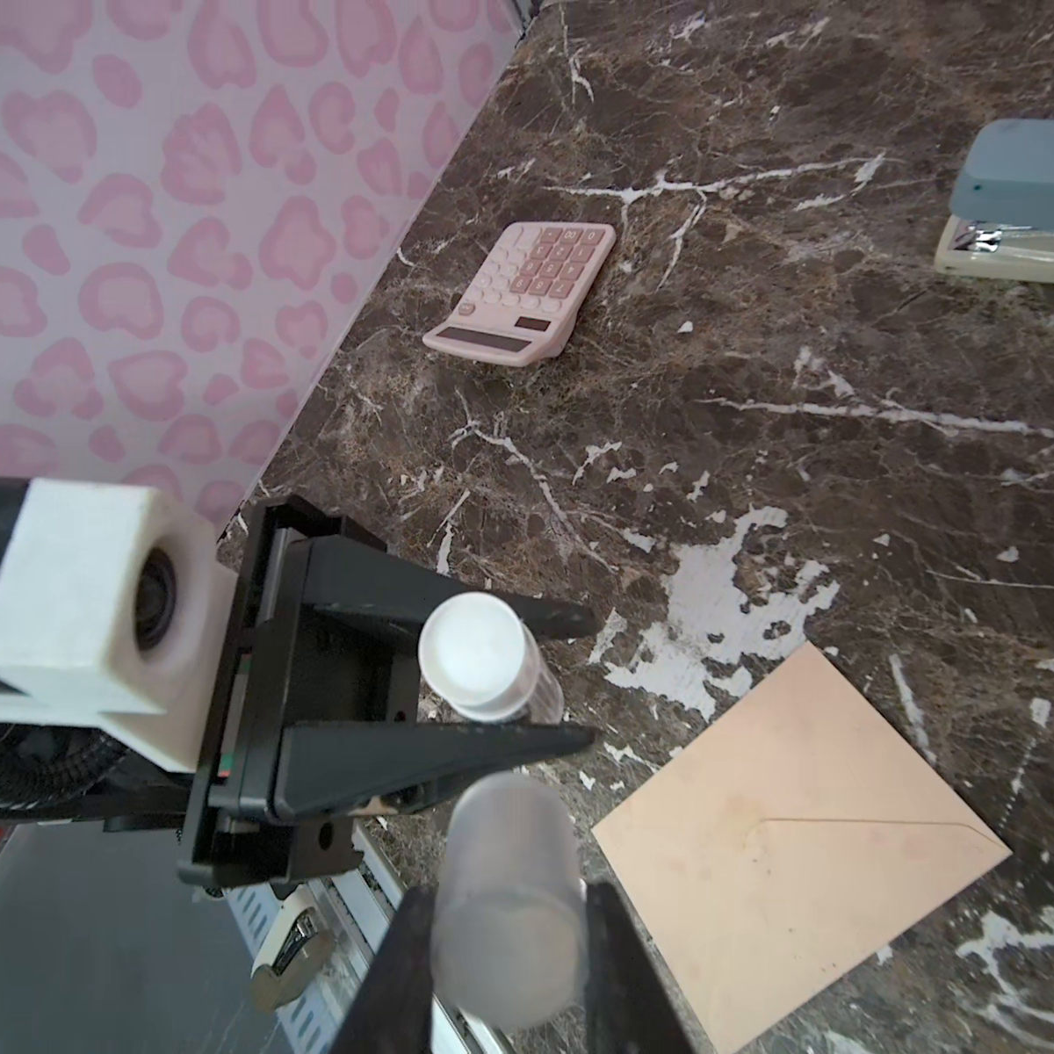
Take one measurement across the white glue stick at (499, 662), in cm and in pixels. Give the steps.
Actual size ≈ 2.4 cm
Edge pixels: (437, 694), (536, 644)
Size in the image = √((536 − 437)² + (694 − 644)²) = 111 px
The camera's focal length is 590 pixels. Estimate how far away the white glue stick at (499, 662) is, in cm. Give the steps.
Depth = focal length × actual size / size in the image = 590 × 2.4 / 111 = 12.8 cm
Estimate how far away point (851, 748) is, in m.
0.294
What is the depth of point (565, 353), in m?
0.474
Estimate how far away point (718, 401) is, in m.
0.393
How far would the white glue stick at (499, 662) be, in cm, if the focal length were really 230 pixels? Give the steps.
Depth = focal length × actual size / size in the image = 230 × 2.4 / 111 = 5.0 cm
